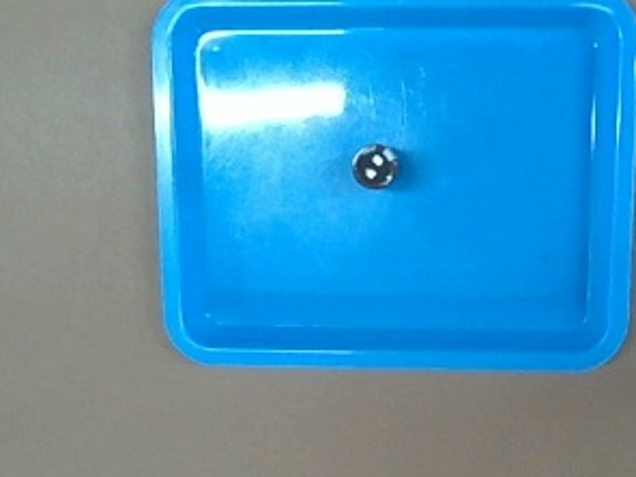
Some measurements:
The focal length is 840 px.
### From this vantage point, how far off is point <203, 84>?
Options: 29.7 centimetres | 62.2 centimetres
62.2 centimetres

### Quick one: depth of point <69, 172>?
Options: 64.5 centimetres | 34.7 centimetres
64.5 centimetres

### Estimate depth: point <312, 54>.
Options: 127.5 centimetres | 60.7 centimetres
60.7 centimetres

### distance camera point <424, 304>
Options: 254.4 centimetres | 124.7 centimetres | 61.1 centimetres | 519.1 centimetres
61.1 centimetres

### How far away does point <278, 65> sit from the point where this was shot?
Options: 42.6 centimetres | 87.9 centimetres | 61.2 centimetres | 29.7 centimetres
61.2 centimetres

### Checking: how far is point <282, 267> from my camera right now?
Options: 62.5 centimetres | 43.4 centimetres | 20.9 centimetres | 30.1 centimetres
62.5 centimetres

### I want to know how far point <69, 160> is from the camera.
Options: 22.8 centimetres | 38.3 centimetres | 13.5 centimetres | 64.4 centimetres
64.4 centimetres

